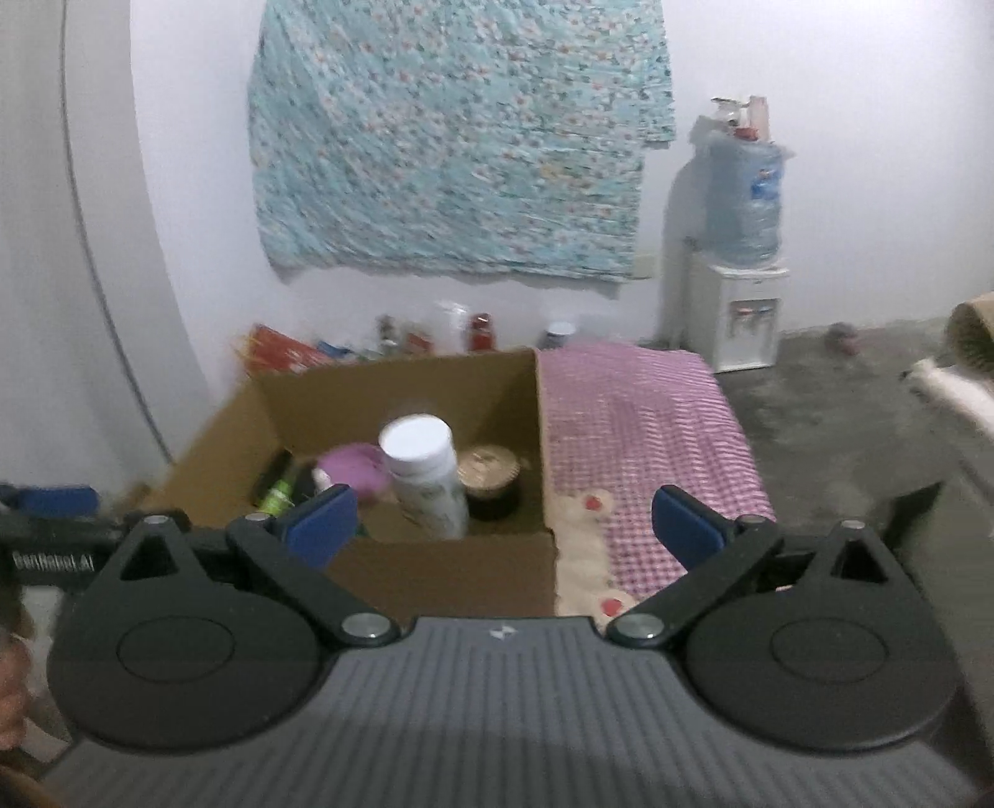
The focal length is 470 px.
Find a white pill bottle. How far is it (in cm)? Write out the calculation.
Location: (419, 450)
Endpoints: (393, 486), (457, 472)
Apparent size = √((457 − 393)² + (486 − 472)²) = 66 px
Physical size ≈ 5.2 cm
Distance from the camera = focal length × physical size ÷ apparent size = 470 × 5.2 ÷ 66 = 37.0 cm
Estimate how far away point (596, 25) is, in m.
1.097
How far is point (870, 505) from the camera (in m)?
0.936
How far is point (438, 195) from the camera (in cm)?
147.7
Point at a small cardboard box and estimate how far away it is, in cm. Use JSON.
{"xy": [409, 573], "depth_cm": 27.5}
